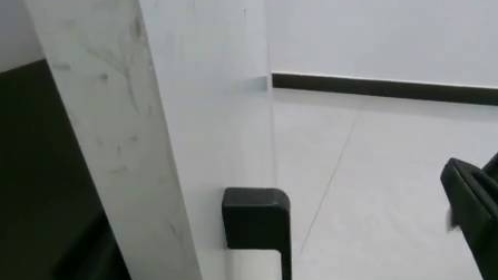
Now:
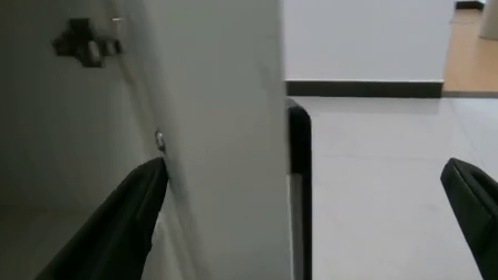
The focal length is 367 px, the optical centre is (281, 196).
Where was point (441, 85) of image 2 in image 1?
out of view
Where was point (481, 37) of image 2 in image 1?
out of view
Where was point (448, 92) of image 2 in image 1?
out of view
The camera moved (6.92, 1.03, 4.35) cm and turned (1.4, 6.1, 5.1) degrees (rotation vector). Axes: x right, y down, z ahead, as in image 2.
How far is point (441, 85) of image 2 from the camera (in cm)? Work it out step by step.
Same point in image 1: out of view, so can't triangulate
Estimated depth ≈ 164.9 cm
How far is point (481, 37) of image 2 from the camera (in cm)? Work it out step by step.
Same point in image 1: out of view, so can't triangulate
Estimated depth ≈ 231.8 cm
